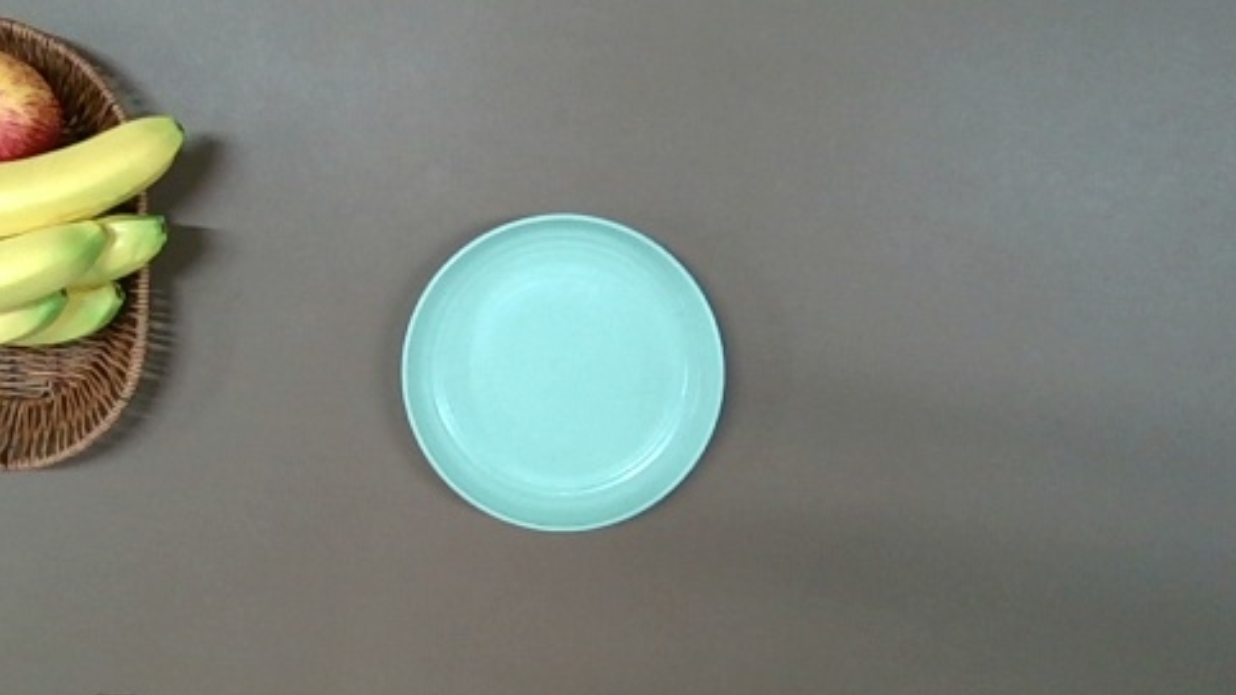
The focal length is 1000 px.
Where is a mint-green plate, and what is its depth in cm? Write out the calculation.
Location: (560, 339)
Edge pixels: (403, 373), (721, 373)
Size in the image = 721 − 403 = 318 px
Actual size ≈ 19.7 cm
Depth = focal length × actual size ÷ size in the image = 1000 × 19.7 ÷ 318 = 61.9 cm
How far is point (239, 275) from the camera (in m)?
0.640
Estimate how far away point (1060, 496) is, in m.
0.634
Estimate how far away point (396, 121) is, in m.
0.616
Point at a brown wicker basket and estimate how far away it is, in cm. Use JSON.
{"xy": [8, 409], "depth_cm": 65.4}
